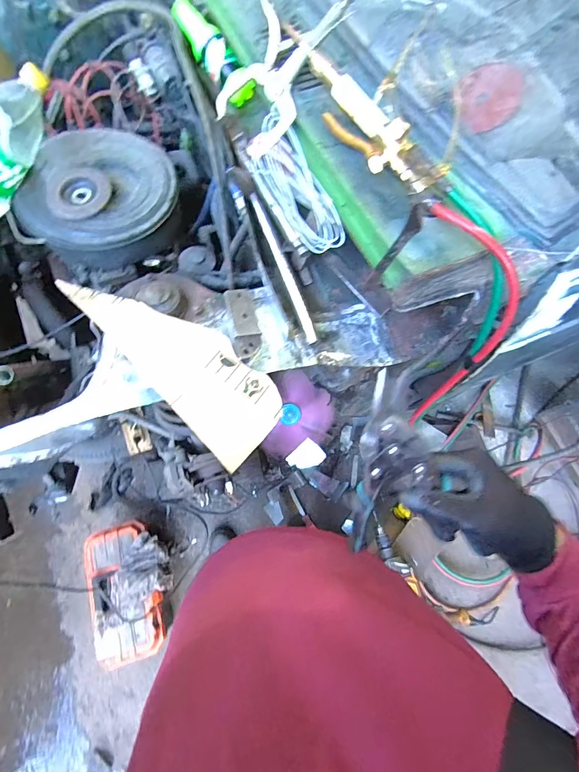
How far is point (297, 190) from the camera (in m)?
0.529
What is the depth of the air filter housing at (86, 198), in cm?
61.4
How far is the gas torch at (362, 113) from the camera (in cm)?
52.6
